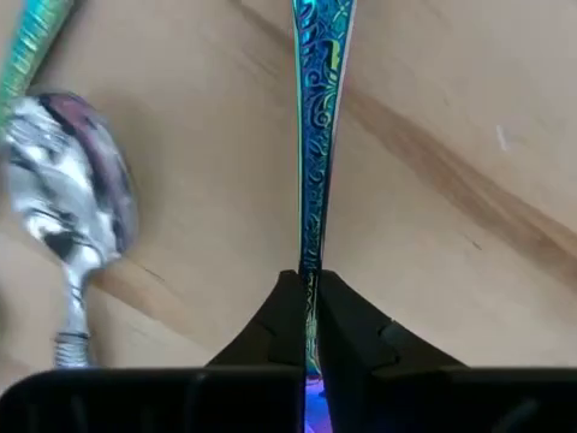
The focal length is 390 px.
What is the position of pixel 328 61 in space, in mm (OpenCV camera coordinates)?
(9, -36, 92)

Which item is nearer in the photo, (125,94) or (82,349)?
(125,94)

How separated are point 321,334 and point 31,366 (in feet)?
0.374

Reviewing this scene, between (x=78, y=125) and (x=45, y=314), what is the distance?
72 millimetres

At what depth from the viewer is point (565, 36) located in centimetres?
10.4

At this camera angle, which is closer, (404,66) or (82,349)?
(404,66)

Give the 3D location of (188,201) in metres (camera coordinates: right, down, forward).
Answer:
(-0.030, -0.005, 0.118)

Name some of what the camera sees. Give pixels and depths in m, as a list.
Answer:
- silver spoon (70, 211): 0.108 m
- teal-handled spoon (311, 132): 0.098 m

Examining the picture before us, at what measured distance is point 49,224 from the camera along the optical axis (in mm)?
110

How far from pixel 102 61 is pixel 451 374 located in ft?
0.357

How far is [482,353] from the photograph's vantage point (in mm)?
138

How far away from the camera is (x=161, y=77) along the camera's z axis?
10.5cm

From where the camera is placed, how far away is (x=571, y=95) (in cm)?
10.9

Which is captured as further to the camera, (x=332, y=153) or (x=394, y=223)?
(x=394, y=223)

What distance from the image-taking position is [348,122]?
111mm

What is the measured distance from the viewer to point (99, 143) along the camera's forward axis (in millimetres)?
99

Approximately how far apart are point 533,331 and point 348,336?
99mm

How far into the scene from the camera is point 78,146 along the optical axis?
0.323ft
